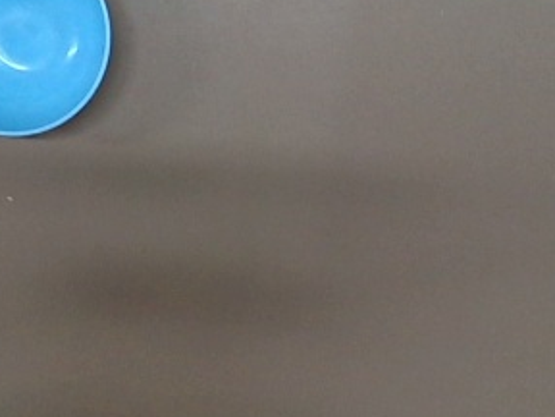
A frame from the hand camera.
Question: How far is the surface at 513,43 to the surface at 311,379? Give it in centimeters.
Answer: 29.7 centimeters

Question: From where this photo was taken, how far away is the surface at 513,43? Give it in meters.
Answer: 0.558 meters

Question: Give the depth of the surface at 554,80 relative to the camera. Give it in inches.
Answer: 22.3 inches

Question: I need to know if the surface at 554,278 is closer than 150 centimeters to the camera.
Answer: yes

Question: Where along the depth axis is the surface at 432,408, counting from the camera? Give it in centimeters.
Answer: 62.1 centimeters

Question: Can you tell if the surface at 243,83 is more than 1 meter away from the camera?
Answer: no

